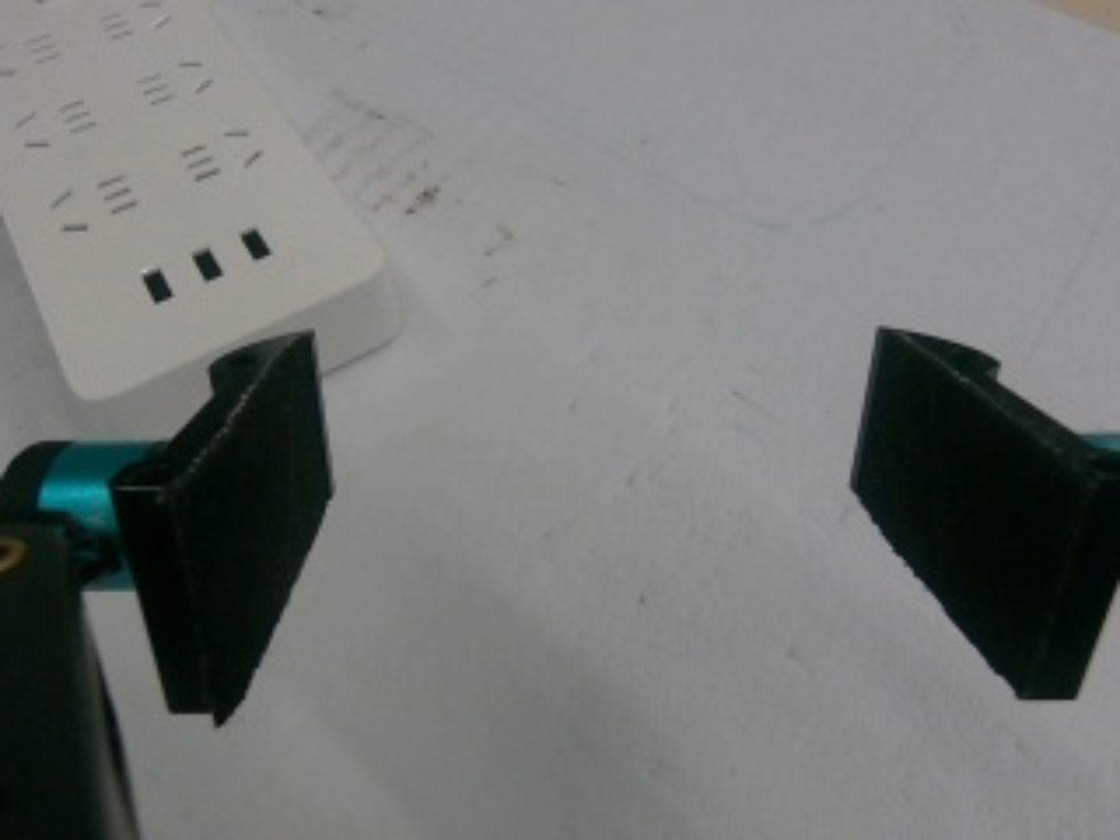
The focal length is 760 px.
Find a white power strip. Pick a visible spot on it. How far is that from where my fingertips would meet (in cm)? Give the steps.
Where the fingertips would meet: pixel (591, 463), depth ≈ 11.2 cm
White power strip: pixel (194, 239), depth ≈ 21.2 cm
Forward = object depth − fingertip depth = 21.2 − 11.2 = 10.0 cm
Right of the fingertips ≈ -10.3 cm
Down from the fingertips ≈ -5.7 cm
Distance = √(forward² + right² + down²) = √(10.0² + (-10.3)² + (-5.7)²) = 15.4 cm
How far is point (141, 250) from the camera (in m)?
0.209
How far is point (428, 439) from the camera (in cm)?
21.3
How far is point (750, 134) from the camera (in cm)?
28.4
